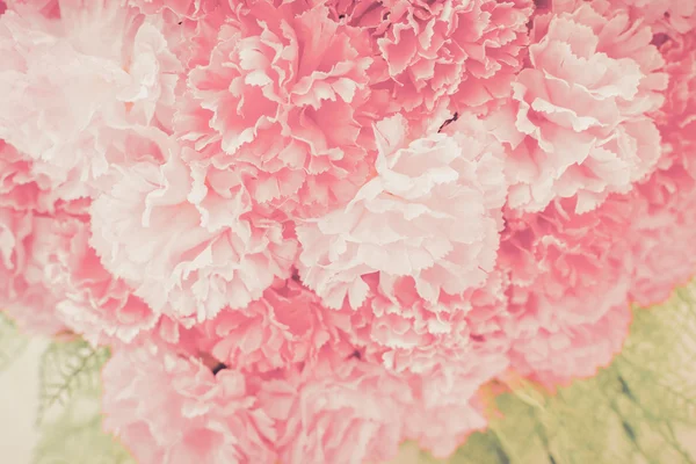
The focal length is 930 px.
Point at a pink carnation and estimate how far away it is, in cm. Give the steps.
Pixel: (411, 218)
Edge pixels: (309, 285), (499, 160)
Apparent span = sqrt((499 - 309)^2 + (285 - 160)^2) = 227 px
Real span ≈ 7.0 cm
Depth = focal length * real span / apparent span = 930 * 7.0 / 227 = 28.7 cm
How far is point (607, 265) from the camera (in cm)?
33.2
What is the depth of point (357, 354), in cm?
33.8
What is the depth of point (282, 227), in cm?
29.8
